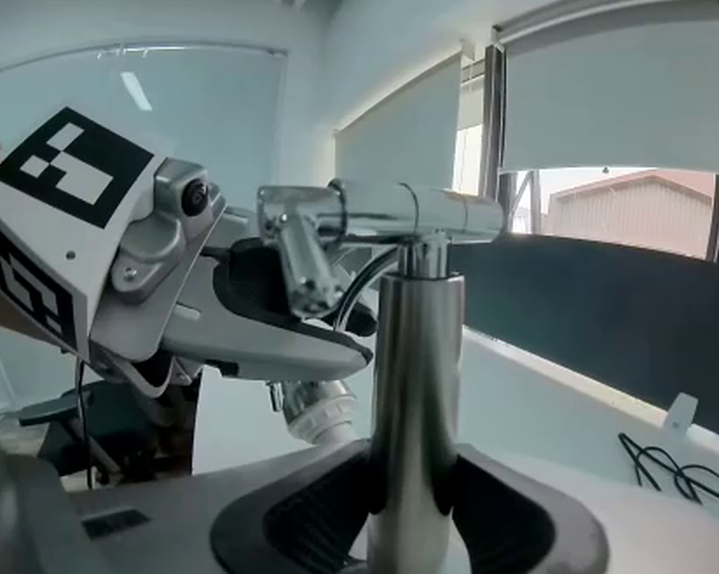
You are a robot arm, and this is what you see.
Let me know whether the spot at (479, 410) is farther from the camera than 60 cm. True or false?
False
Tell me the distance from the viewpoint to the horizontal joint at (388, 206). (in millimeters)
69 mm
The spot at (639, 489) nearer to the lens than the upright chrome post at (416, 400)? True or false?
False
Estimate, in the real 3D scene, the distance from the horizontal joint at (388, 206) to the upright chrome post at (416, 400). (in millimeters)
55 mm
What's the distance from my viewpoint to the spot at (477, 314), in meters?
0.586 m
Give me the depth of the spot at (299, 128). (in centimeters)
187.4 cm
